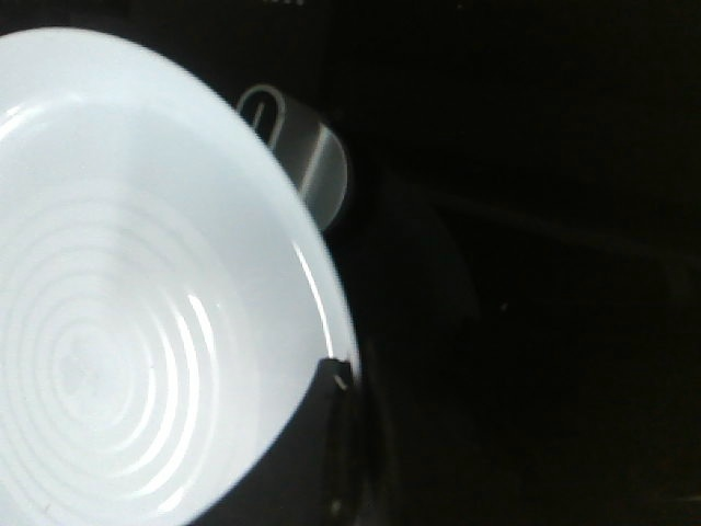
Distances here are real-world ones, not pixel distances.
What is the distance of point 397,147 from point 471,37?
0.127 ft

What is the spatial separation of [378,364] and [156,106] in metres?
0.09

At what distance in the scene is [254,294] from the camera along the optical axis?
0.14 m

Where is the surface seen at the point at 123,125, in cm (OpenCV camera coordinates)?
(-5.9, -3.3, 14.4)

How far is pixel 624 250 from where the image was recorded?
5.56 inches

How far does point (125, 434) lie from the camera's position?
0.15 meters

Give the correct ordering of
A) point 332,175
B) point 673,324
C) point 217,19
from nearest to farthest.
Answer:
point 673,324, point 332,175, point 217,19

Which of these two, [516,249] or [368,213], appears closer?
[516,249]

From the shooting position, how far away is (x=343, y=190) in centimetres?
16.1

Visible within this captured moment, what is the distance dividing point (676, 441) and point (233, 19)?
7.54 inches

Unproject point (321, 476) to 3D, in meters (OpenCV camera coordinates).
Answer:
(-0.003, 0.029, 0.070)

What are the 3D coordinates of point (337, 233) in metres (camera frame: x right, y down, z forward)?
(-0.003, -0.005, 0.177)

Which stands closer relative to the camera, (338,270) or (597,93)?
(597,93)

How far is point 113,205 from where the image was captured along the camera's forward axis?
14.9 centimetres

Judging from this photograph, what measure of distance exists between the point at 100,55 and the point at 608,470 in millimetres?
166

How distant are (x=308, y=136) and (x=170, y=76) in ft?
0.13

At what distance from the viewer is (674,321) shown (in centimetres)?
13.5

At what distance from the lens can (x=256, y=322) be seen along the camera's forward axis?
13.6cm

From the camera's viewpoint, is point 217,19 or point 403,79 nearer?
point 403,79

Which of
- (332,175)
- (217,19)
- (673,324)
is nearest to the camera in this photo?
(673,324)

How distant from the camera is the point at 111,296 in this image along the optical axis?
15.0 cm

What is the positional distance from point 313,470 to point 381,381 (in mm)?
23

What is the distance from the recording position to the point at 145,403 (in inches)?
5.84
